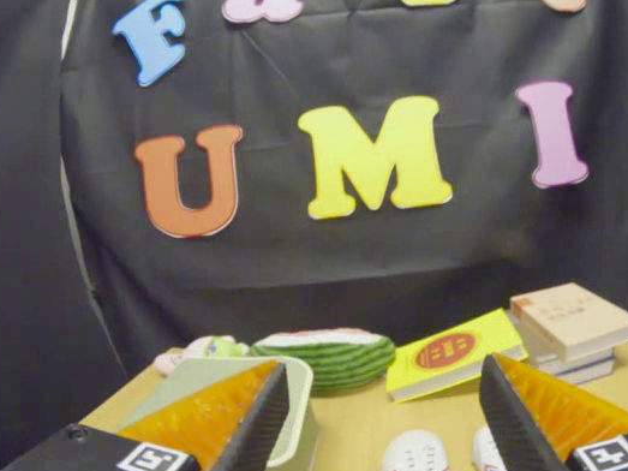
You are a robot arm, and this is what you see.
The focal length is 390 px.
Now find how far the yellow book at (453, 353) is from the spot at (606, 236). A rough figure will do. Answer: 59 cm
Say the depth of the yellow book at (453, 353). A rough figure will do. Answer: 67 cm
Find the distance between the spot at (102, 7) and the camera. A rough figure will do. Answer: 100 cm
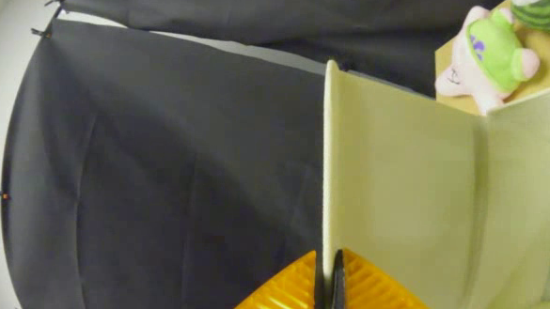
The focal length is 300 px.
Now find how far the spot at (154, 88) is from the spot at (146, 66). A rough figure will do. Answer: 10 cm
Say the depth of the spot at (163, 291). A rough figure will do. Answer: 86 cm
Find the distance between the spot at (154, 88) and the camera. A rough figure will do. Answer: 89 cm
